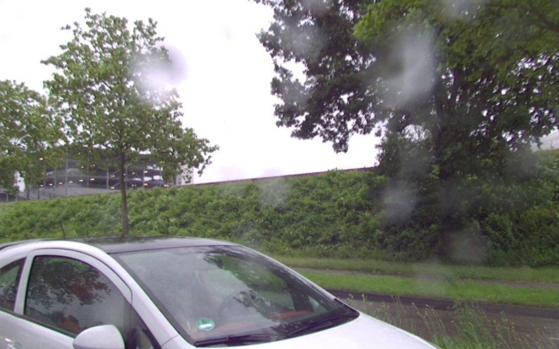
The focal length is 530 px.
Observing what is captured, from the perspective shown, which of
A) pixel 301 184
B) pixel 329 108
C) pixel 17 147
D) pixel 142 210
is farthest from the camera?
pixel 142 210

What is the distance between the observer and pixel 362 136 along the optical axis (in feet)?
72.0

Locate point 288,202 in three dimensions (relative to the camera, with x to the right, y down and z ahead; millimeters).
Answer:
(555, 1913, 36906)

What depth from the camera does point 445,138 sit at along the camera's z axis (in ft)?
72.2

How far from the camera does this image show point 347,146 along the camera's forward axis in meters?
23.9

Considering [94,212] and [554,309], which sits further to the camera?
[94,212]

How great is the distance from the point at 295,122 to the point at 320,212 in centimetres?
1046

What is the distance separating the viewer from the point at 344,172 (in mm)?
37934

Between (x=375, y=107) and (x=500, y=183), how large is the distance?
22.2 ft

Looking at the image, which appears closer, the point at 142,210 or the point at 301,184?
the point at 301,184

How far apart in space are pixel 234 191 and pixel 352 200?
1201 centimetres

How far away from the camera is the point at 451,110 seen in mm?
24704

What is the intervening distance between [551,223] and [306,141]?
38.1 ft

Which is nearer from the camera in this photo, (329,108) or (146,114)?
(146,114)

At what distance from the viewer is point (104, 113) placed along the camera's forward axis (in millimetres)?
23326

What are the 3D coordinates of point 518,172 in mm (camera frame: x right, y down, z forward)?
(8900, -20, 20502)

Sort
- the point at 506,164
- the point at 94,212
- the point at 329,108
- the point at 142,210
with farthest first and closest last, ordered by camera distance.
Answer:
1. the point at 94,212
2. the point at 142,210
3. the point at 329,108
4. the point at 506,164

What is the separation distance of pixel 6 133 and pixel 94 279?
105 feet

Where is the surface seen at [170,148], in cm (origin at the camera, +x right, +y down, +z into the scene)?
(-456, -104, 2230)

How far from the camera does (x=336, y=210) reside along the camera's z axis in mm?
32911

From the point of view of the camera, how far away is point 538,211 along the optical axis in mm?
24711

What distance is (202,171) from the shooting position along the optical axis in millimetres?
25388

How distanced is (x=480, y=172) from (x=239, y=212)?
19.9m
